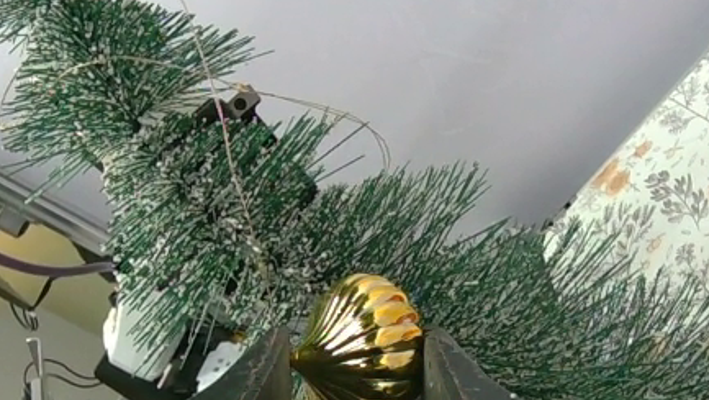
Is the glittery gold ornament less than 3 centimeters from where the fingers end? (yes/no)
yes
